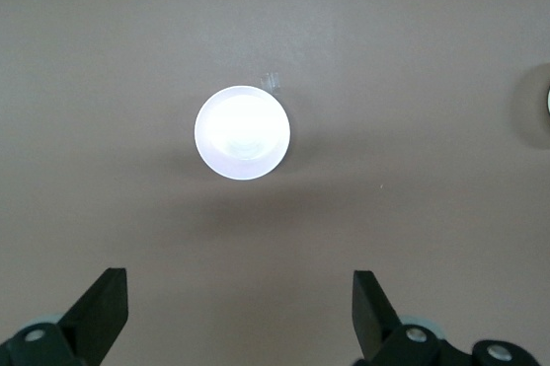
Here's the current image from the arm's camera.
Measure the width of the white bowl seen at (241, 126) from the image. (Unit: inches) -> About 4.9in across.
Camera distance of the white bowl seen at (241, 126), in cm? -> Maybe 52.2cm.
